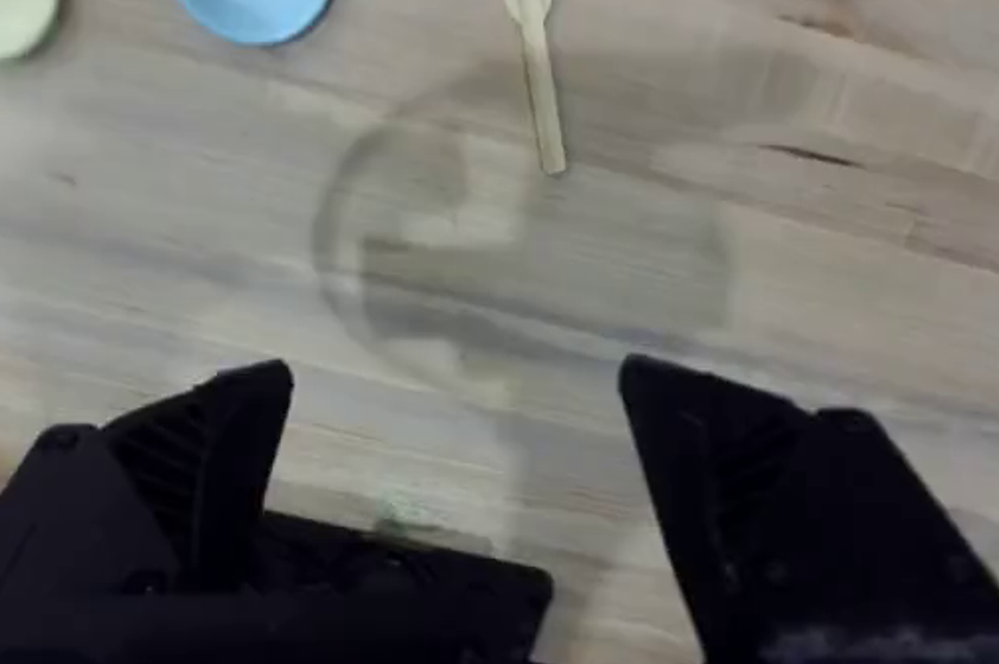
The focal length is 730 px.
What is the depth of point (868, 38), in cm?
36.3
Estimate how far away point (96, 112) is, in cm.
36.9
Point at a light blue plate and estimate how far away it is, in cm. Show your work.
Location: (255, 10)
Edge pixels: (188, 11), (323, 11)
Size in the image = 323 − 188 = 135 px
True size ≈ 6.4 cm
Distance from the camera = focal length × true size / size in the image = 730 × 6.4 / 135 = 34.6 cm
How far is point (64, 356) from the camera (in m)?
0.41
